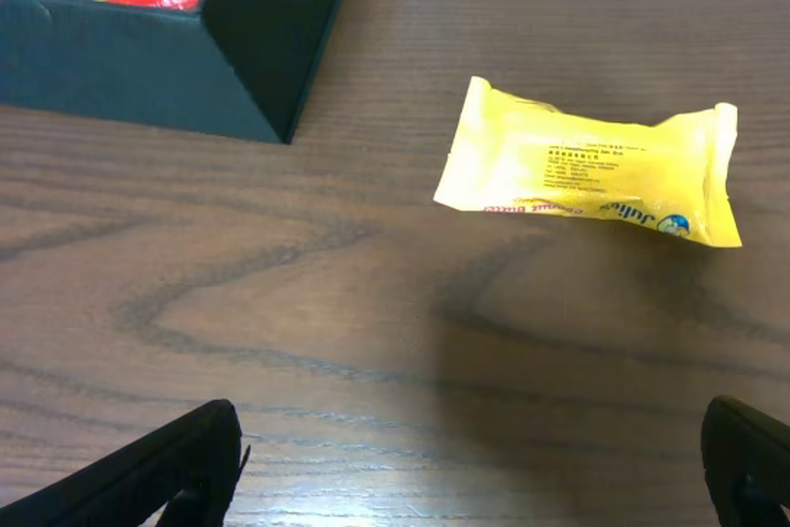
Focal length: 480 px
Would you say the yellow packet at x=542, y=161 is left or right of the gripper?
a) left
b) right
b) right
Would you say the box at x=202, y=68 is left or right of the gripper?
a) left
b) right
a) left
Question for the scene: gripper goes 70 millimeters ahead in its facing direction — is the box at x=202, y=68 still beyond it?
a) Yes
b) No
a) Yes
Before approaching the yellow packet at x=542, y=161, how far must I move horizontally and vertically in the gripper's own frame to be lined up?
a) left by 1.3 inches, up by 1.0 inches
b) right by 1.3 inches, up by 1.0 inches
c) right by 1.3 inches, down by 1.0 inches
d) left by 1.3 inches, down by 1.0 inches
b) right by 1.3 inches, up by 1.0 inches
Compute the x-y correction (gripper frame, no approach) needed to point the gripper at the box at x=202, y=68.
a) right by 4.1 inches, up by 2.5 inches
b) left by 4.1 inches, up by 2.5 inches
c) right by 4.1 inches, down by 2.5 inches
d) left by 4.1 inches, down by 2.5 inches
b) left by 4.1 inches, up by 2.5 inches
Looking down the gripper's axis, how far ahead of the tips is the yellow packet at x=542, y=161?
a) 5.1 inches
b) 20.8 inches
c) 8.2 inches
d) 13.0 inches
a) 5.1 inches
